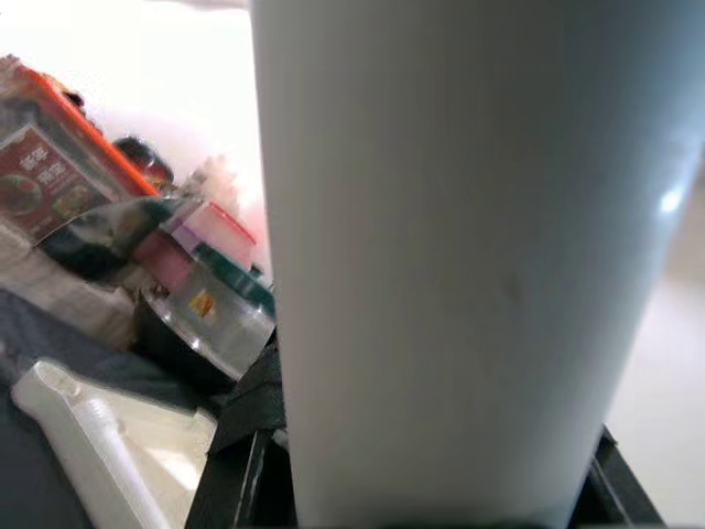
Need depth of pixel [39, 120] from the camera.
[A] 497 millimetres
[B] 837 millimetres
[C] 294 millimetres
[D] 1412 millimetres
B
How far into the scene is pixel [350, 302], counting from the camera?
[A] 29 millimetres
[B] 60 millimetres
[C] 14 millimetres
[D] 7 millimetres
B
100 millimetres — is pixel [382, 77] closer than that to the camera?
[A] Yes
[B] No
A
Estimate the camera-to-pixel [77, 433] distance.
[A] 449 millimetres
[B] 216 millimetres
A
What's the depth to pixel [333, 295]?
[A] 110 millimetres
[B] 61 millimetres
B
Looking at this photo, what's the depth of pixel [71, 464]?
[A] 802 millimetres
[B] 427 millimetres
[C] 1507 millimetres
B
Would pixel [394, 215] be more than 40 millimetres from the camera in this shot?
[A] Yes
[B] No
A
